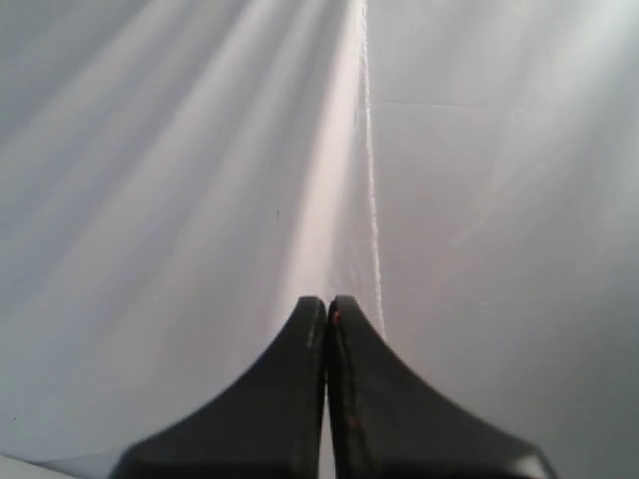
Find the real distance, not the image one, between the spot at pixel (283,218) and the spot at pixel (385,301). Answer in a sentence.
distance from the spot at pixel (283,218) to the spot at pixel (385,301) is roughly 7.2 inches
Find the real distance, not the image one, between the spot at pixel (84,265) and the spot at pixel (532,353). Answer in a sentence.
distance from the spot at pixel (84,265) to the spot at pixel (532,353) is roughly 24.9 inches
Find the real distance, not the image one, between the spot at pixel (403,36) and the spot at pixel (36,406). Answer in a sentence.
distance from the spot at pixel (403,36) to the spot at pixel (36,406) is roughly 29.5 inches
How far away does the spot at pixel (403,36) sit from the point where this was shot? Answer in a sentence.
Seen from the camera, the spot at pixel (403,36) lies at a depth of 25.6 inches.
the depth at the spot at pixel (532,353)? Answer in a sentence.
The spot at pixel (532,353) is at a depth of 25.6 inches.
